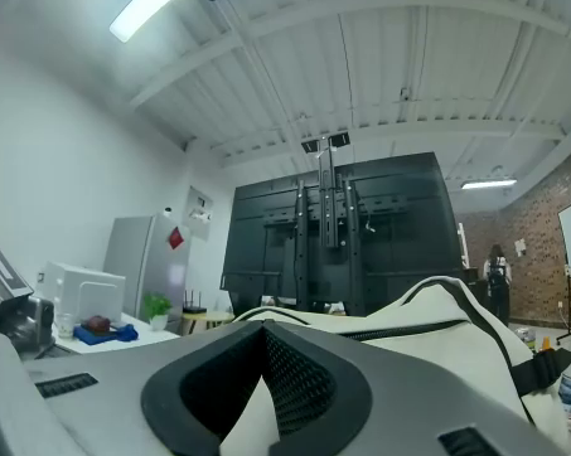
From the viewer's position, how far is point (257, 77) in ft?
5.407

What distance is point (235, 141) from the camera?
2571mm

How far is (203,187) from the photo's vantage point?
2.474 meters

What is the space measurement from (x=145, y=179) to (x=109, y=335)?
1.813m

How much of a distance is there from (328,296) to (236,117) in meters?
2.317

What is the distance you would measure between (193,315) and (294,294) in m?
1.413

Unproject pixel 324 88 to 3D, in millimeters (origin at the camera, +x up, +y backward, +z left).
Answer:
(1482, -1768, -445)

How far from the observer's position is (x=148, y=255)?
1.207 metres

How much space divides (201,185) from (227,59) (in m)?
1.588

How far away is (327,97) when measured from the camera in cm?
187.6

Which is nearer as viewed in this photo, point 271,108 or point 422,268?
point 422,268

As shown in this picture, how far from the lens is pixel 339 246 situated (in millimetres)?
838

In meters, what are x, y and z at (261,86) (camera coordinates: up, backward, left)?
(1.526, -1.756, 0.228)

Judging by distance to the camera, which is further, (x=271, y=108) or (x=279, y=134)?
(x=279, y=134)

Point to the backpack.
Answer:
(430, 313)

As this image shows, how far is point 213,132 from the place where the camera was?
237.8 cm

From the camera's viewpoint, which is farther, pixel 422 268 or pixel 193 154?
pixel 193 154

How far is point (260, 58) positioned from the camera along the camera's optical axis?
1434mm
